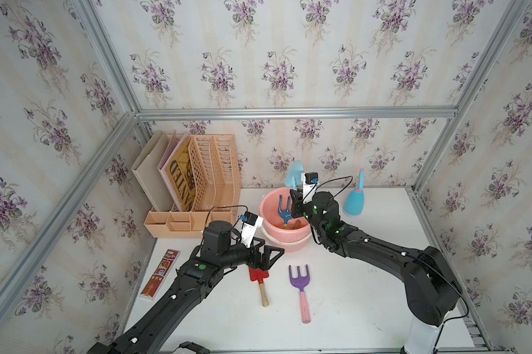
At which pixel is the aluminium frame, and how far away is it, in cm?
(438, 234), 112.7 cm
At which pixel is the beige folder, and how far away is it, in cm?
(146, 169), 86.9 cm
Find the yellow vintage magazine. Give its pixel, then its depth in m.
(179, 173), 0.970 m
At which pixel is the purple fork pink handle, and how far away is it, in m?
(299, 282), 0.915 m
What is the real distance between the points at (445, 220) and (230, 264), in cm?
92.6
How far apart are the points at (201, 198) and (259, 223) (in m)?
0.538
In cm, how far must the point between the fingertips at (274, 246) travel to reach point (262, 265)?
9.9
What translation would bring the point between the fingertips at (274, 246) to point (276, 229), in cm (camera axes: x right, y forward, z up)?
0.4, 8.8, 4.5
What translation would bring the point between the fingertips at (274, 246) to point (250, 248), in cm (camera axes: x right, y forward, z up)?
-6.1, -8.4, 0.6
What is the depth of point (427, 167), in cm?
116.2
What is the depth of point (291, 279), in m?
0.925
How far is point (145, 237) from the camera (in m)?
1.021
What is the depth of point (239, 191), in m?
1.204
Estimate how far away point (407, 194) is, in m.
1.222
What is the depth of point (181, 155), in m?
0.967
